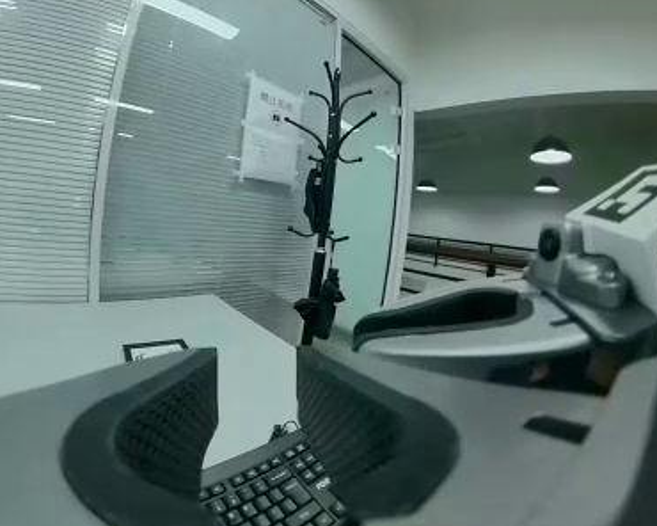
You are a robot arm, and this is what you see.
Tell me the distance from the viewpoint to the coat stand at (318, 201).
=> 41.2 inches
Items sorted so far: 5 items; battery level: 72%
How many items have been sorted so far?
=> 5 items
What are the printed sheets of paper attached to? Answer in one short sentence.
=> The printed sheets are stuck on the glass partition.
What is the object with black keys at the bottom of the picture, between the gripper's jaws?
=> A computer keyboard
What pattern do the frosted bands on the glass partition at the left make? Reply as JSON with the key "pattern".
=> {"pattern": "horizontal stripes"}
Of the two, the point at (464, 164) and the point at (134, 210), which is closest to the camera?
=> the point at (134, 210)
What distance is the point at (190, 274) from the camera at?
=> 37.3 inches
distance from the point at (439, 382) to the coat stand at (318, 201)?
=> 39.8 inches
